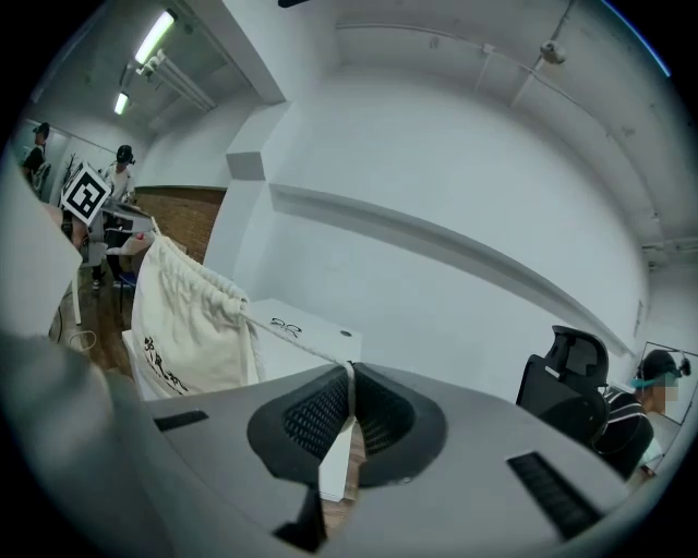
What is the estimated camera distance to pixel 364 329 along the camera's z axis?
3.460 feet

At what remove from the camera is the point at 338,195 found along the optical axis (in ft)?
3.086

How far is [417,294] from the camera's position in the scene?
1005 mm

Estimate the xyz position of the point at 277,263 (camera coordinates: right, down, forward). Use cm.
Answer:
(-55.2, -13.0, 115.8)

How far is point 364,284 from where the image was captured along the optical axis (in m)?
1.057

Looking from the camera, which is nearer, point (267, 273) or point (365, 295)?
point (365, 295)

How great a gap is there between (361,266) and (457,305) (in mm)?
677

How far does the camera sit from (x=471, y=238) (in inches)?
32.06

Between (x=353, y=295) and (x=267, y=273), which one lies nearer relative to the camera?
(x=353, y=295)

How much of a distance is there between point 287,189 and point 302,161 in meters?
0.219

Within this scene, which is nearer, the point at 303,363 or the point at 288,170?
the point at 303,363

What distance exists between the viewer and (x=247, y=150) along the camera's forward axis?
84.0 centimetres

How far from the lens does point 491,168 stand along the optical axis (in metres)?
0.776

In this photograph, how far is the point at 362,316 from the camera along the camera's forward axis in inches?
41.65

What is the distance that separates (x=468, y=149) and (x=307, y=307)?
1563mm

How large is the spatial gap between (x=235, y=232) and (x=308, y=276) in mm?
625

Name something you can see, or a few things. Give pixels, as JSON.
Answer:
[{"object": "cord", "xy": [295, 338]}, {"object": "bag", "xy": [185, 327]}]

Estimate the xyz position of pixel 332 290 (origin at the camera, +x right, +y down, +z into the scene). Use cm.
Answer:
(-13.4, 6.4, 109.0)
